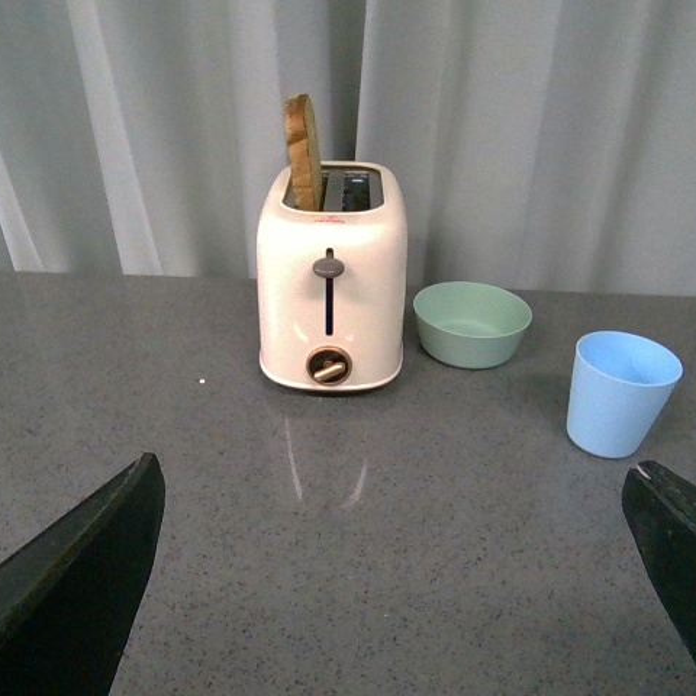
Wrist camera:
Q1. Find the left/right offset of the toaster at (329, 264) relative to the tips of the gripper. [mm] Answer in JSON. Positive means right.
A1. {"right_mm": -14}

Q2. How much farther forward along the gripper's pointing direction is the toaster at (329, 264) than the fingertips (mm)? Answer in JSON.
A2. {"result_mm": 340}

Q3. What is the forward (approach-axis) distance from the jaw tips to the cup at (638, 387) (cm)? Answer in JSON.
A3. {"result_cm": 27.4}

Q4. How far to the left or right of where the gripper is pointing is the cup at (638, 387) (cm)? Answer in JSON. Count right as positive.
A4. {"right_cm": 21.1}

